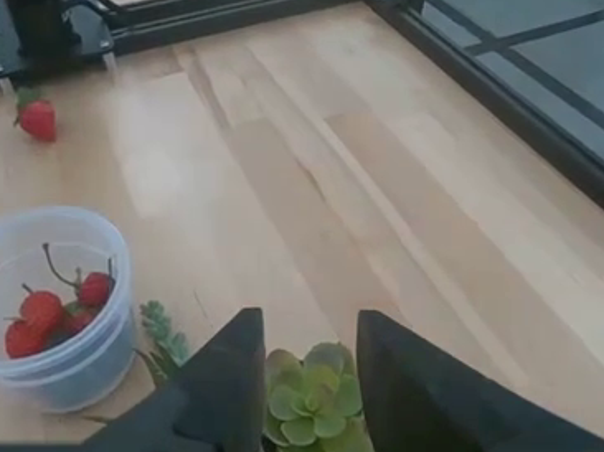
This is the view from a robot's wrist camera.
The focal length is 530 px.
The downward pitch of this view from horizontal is 47 deg.
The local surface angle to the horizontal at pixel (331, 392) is 5 deg.
